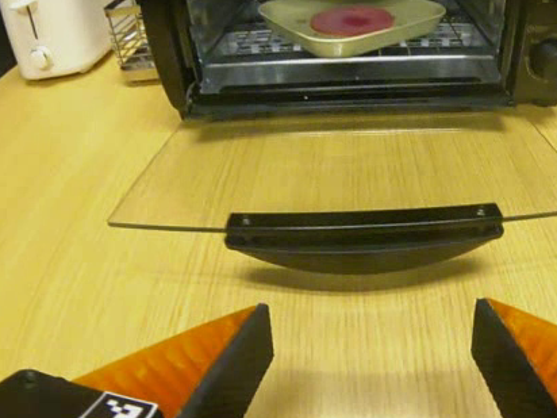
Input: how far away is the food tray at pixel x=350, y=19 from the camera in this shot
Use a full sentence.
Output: Seen from the camera, the food tray at pixel x=350, y=19 lies at a depth of 0.357 m.
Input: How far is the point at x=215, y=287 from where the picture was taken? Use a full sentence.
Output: The point at x=215, y=287 appears at a camera distance of 0.249 m.
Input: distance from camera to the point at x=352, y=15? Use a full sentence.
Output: From the viewpoint of this photo, the point at x=352, y=15 is 0.365 m away.
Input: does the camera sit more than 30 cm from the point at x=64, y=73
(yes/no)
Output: yes
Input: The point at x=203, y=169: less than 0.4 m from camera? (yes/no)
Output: yes
